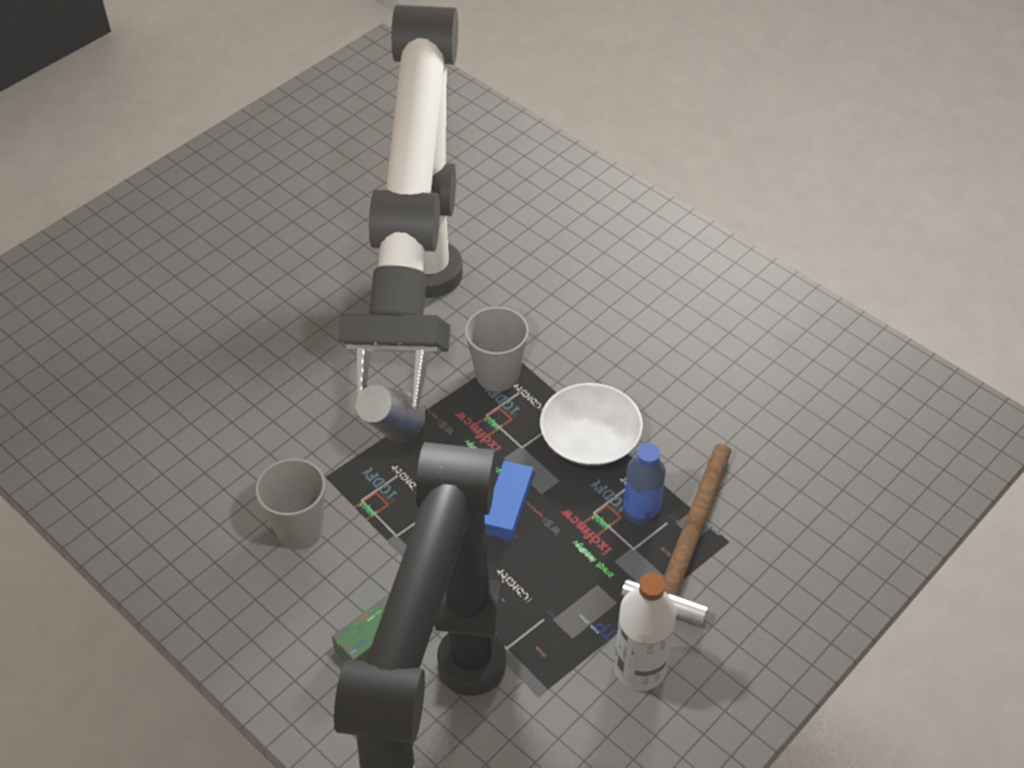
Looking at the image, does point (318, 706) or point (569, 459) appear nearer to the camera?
point (318, 706)

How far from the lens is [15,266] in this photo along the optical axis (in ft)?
7.20

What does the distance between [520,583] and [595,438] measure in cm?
26.2

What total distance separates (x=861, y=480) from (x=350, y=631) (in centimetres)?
74.3

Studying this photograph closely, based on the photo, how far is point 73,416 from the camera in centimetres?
200.0

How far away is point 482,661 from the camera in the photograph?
169.0cm

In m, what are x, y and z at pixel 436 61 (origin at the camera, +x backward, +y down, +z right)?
(-1.898, -0.446, -0.104)

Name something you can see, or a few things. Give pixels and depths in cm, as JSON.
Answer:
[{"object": "hammer", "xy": [691, 539], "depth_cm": 183.4}, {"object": "block", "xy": [508, 499], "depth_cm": 187.4}]

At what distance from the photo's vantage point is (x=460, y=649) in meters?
1.66

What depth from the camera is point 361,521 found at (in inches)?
74.14

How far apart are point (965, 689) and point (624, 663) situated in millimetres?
1130

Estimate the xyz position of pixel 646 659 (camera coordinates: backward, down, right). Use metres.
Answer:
(-1.658, 0.333, 0.162)

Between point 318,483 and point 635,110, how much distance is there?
2.05 meters

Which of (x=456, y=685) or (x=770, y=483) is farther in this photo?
(x=770, y=483)

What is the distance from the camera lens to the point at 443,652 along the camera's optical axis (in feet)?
5.63

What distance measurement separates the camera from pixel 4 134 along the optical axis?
354.5 cm

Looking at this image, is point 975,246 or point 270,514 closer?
point 270,514

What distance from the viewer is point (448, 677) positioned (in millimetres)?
1697
